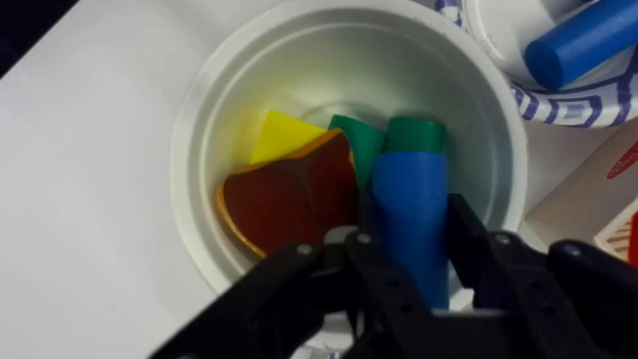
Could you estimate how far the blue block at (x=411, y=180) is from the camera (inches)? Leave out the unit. 6
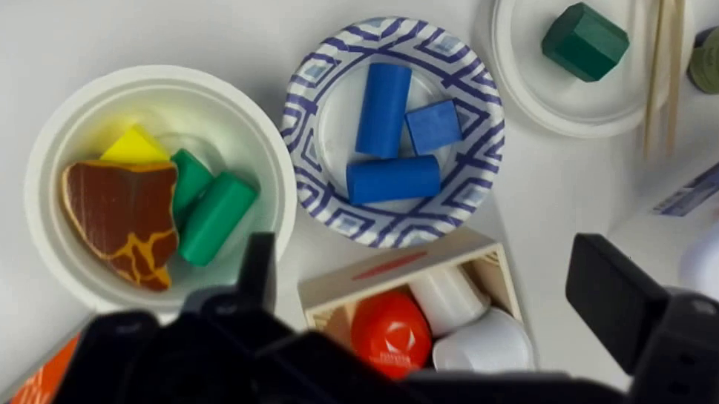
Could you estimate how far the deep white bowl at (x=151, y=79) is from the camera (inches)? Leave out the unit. 12
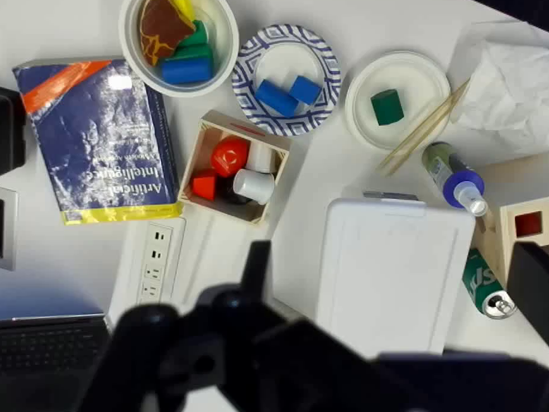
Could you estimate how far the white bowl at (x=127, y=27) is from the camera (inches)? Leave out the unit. 23
